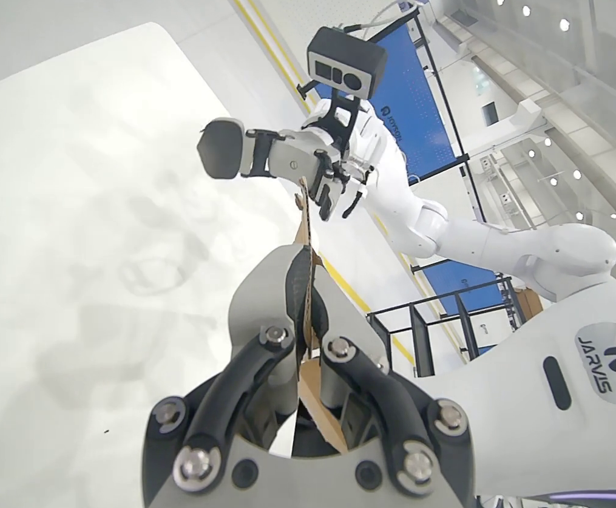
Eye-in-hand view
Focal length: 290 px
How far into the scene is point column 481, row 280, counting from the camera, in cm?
357.4 cm or so.

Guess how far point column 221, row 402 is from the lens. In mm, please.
Around 67 mm.

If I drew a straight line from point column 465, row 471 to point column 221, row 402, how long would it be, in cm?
5.7 cm

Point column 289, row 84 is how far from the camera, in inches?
It's roughly 107.6 in from the lens.

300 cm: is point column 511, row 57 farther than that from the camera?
yes

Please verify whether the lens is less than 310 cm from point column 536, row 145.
no

